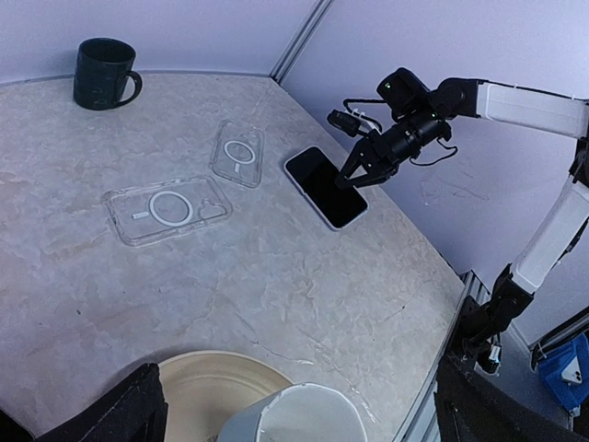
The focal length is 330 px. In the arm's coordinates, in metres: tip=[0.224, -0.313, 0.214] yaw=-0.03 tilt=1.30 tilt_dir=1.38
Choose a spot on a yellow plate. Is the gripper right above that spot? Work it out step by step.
Yellow plate: pixel (209, 386)
Going straight down, the gripper lands at: (174, 438)
Gap right in the image ≈ 0.023 m
Gap up in the image ≈ 0.054 m
Image right, in the arm's axes = (cos(yaw), sin(yaw)) = (cos(-0.03), sin(-0.03)) = (1.000, -0.030)
Image up, in the arm's axes = (-sin(yaw), cos(yaw)) = (0.030, 1.000)
Move = gap right * image right + gap up * image up = 0.023 * (1.000, -0.030) + 0.054 * (0.030, 1.000) = (0.025, 0.053) m
New position = tip + move = (0.224, -0.313) + (0.025, 0.053) = (0.249, -0.260) m
Length of the move = sqrt(0.025^2 + 0.053^2) = 0.059 m
Lined up (within 0.02 m)? 0.059 >= 0.02, so no
